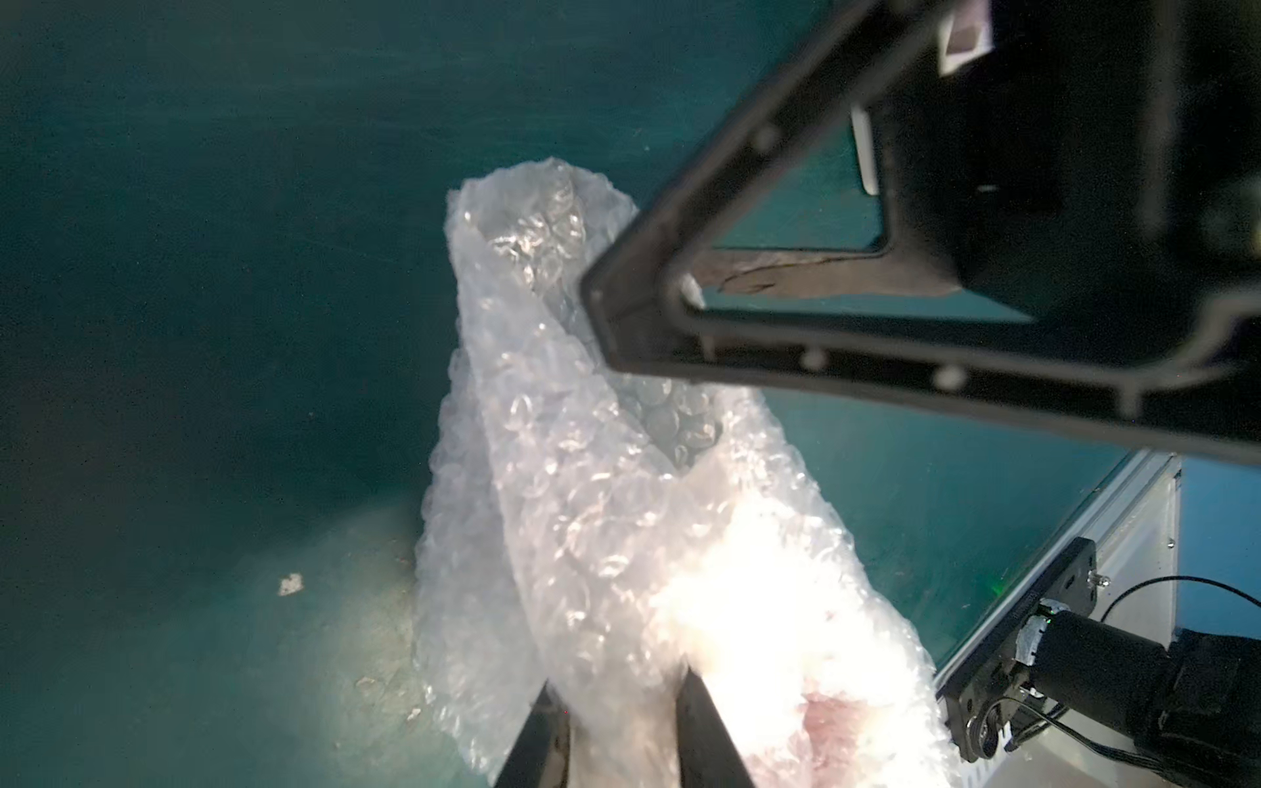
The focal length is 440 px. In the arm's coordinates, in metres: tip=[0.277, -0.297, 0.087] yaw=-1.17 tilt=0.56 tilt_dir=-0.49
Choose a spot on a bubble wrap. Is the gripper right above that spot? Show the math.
Bubble wrap: pixel (637, 543)
Spot straight below the gripper: (626, 652)
Offset right in the picture ≈ -0.001 m
Offset up in the picture ≈ 0.026 m
Picture right, in the arm's axes = (cos(yaw), sin(yaw)) = (cos(-1.17), sin(-1.17)) = (0.390, -0.921)
Picture up, in the arm's axes = (-sin(yaw), cos(yaw)) = (0.921, 0.390)
Move = offset right × picture right + offset up × picture up = -0.001 × (0.390, -0.921) + 0.026 × (0.921, 0.390) = (0.024, 0.011) m
Goal = tip + move = (0.277, -0.297) + (0.024, 0.011) = (0.301, -0.286) m
Length of the move = √(0.024² + 0.011²) = 0.026 m
Lined up (within 0.02 m)? 0.026 ≥ 0.02, so no
